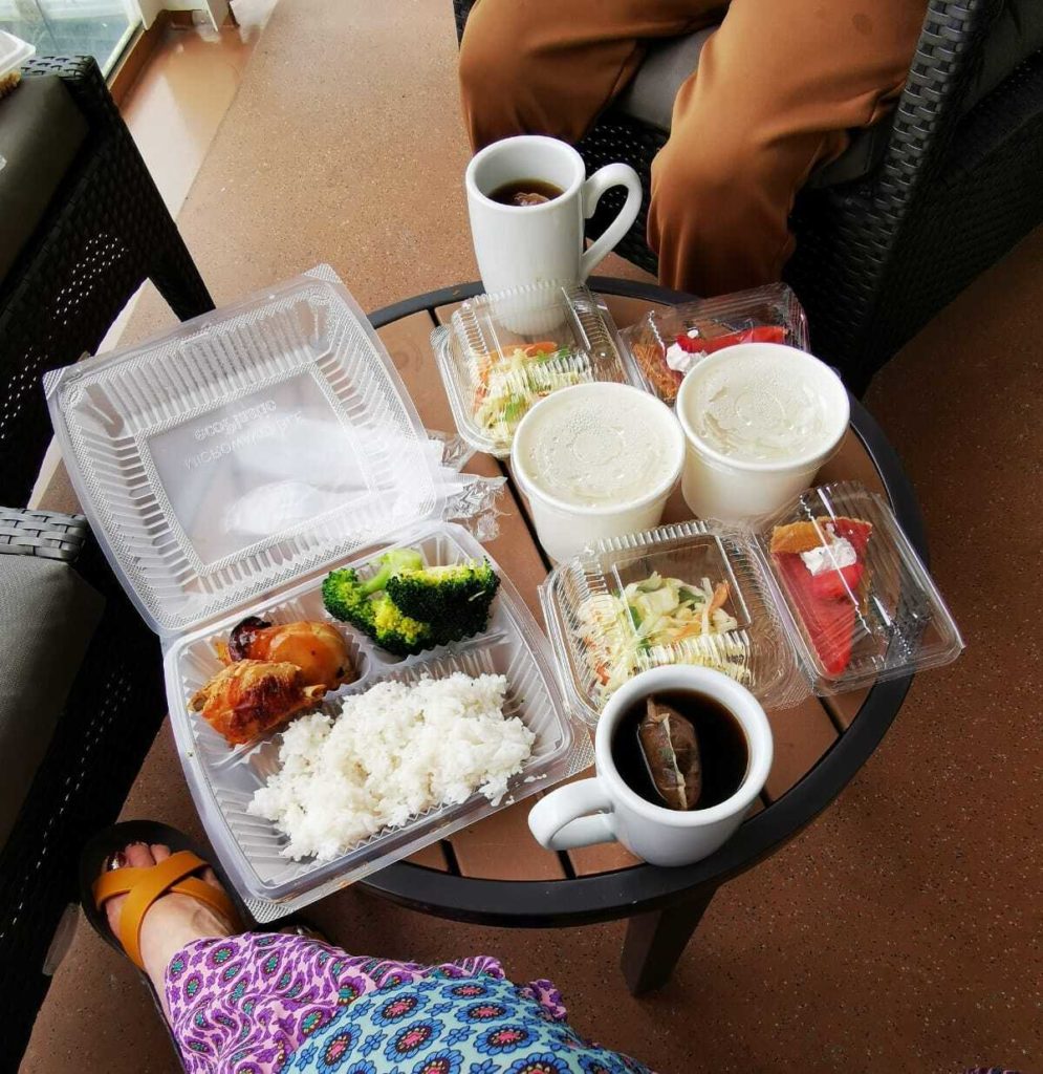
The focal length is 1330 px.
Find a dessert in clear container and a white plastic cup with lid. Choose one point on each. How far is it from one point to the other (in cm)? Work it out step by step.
Dessert in clear container: pixel (711, 333), depth: about 86.3 cm
White plastic cup with lid: pixel (757, 429), depth: about 77.0 cm
Offset across the image: about 7.1 cm
Depth offset = 86.3 - 77.0 = 9.3 cm
Distance = sqrt(offset across the image^2 + depth offset^2) = sqrt(7.1^2 + 9.3^2) = 11.7 cm
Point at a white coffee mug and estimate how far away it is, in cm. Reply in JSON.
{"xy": [638, 814], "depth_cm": 64.6}
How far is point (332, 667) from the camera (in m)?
0.767
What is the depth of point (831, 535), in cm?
76.1
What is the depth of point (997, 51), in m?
0.971
